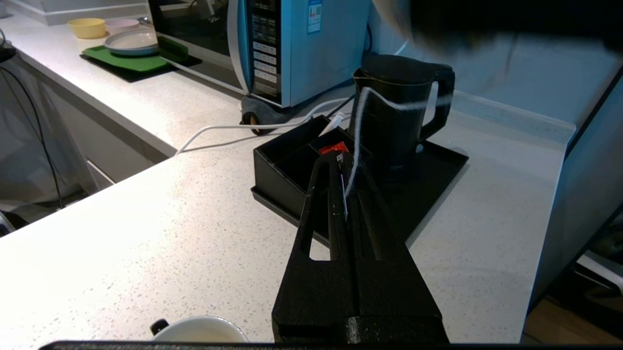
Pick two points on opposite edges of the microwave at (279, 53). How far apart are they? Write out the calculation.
Real span ≈ 56.1 cm
Edge pixels: (160, 53), (362, 53)
Span in pixels = 362 - 160 = 202 px
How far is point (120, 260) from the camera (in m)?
0.410
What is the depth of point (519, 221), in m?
0.508
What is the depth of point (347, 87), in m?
0.867
